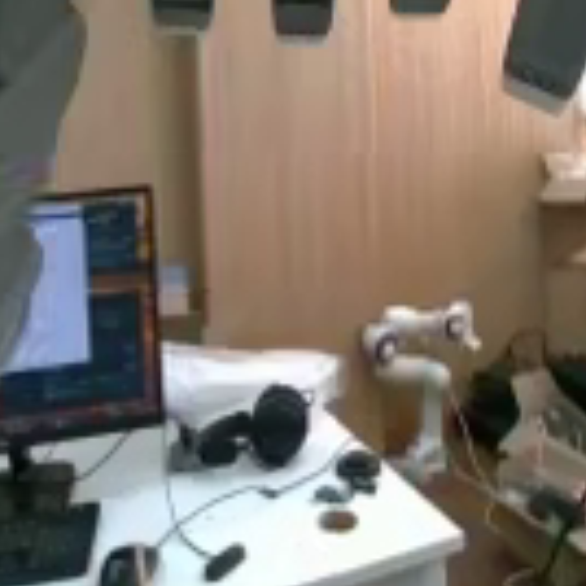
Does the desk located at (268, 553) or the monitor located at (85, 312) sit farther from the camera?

monitor

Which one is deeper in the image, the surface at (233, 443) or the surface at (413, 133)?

surface at (413, 133)

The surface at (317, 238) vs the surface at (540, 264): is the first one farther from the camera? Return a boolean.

False

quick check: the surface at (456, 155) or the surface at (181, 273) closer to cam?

surface at (181, 273)

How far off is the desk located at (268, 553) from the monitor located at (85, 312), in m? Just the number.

0.45

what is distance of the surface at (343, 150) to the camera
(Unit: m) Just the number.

2.78

